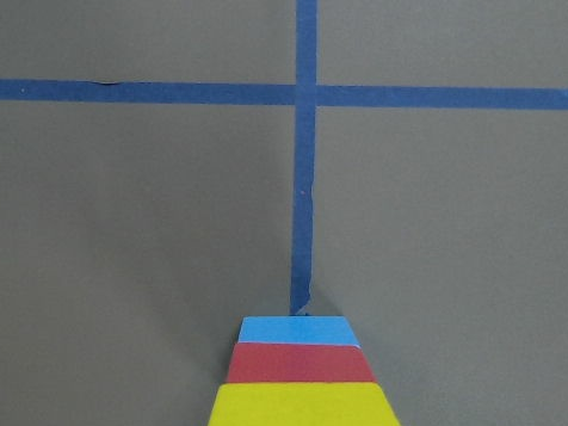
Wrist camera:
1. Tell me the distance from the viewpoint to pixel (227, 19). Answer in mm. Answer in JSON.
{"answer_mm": 265}
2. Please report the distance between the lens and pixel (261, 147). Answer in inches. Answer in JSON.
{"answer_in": 10.6}
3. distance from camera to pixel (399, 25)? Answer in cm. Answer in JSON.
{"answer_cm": 26.6}
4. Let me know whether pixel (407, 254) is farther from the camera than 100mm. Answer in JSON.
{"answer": true}
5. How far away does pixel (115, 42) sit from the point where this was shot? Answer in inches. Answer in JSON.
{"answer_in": 10.4}
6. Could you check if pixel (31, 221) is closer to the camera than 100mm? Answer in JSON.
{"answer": false}
